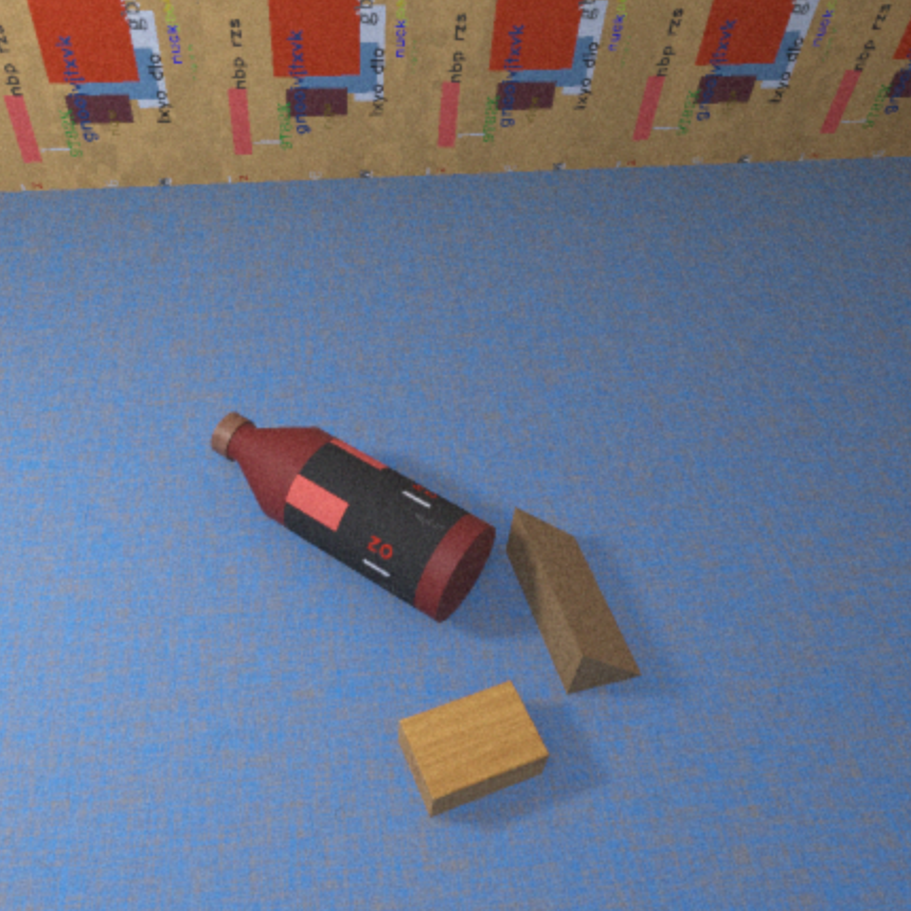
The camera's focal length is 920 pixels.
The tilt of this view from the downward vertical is 41°.
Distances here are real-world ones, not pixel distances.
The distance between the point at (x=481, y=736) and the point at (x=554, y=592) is 91 mm.
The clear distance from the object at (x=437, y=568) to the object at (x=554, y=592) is 15 mm.
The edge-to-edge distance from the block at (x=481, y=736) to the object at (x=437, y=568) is 51 mm.
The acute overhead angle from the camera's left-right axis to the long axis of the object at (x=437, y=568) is 33°.
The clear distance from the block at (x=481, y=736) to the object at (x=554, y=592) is 36 mm.
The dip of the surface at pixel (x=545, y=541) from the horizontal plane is 44°.
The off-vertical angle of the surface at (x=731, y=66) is 0°.
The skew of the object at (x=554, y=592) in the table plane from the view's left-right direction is 72°.
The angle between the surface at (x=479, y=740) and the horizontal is 0°.
